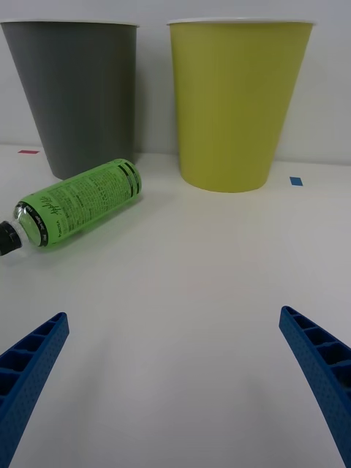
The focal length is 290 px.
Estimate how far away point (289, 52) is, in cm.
35.1
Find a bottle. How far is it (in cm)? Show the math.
Location: (62, 210)
Endpoints: (57, 184), (76, 231)
Apparent size = sqrt((76 - 57)**2 + (231 - 184)**2) = 51 px
Real size ~ 5.9 cm
Depth = focal length * real size / apparent size = 290 * 5.9 / 51 = 33.5 cm
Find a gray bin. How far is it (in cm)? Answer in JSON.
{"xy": [80, 95], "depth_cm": 41.5}
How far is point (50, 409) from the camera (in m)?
0.190
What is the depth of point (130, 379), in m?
0.208
